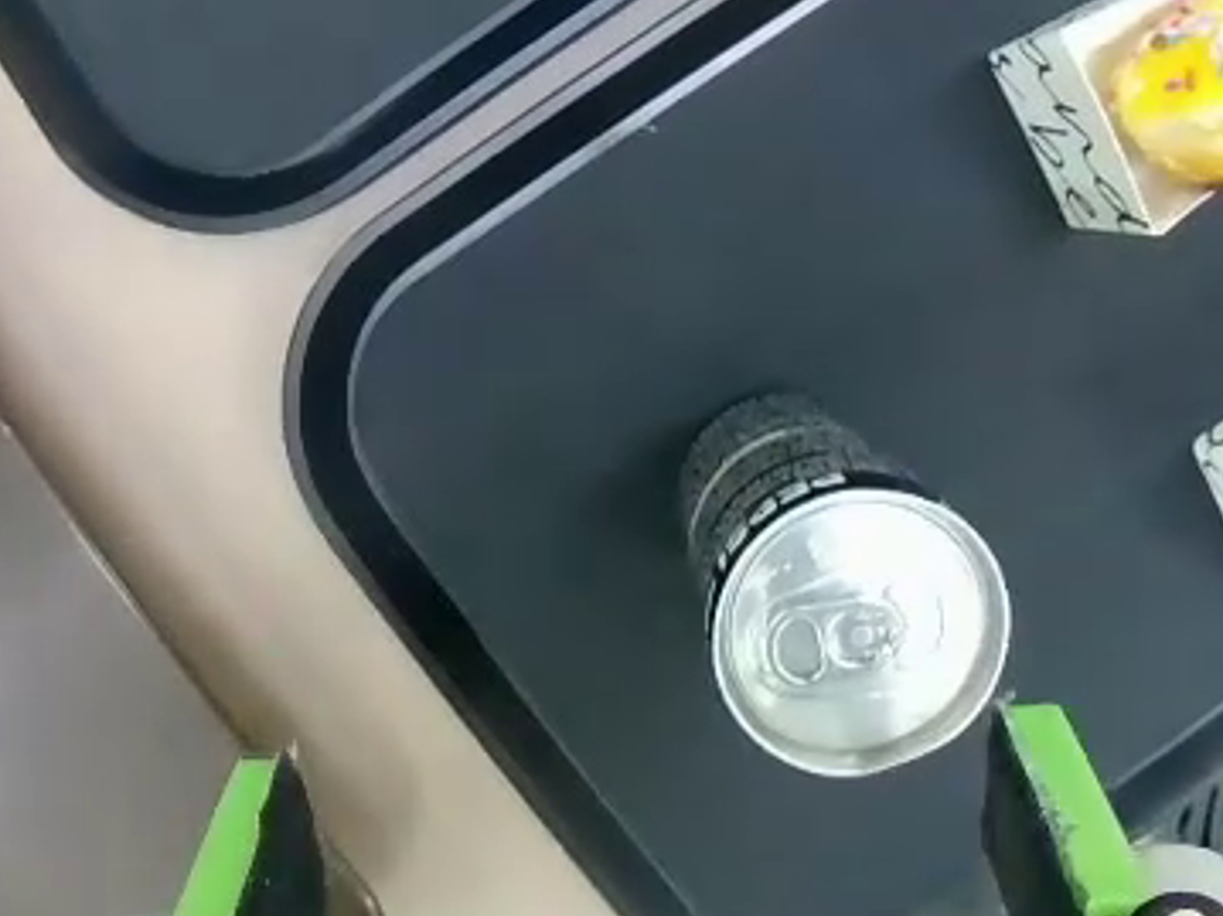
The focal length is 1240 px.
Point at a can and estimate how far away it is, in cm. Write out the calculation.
Pixel: (856, 611)
Opposite edges: (708, 608), (987, 548)
Span in pixels = sqrt((987 - 708)^2 + (608 - 548)^2) = 285 px
Physical span ≈ 4.9 cm
Distance from the camera = focal length * physical span / span in pixels = 1240 * 4.9 / 285 = 21.3 cm
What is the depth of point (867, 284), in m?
0.31
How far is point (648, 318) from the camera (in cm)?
31.1
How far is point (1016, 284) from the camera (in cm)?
30.9
